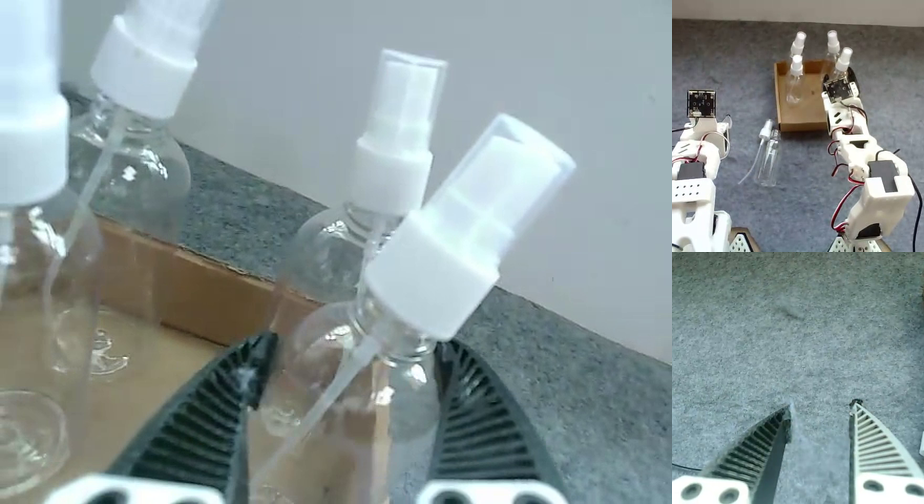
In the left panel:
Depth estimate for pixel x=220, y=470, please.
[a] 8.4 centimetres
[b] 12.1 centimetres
a
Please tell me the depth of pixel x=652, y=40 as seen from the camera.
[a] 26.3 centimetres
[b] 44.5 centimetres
a
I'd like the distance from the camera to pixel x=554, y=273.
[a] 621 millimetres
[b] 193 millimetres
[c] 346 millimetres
c
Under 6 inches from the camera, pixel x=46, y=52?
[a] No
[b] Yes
b
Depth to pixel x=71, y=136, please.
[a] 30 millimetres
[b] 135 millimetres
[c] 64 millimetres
b
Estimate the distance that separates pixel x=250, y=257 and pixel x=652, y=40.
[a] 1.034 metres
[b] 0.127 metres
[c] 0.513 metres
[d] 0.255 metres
d
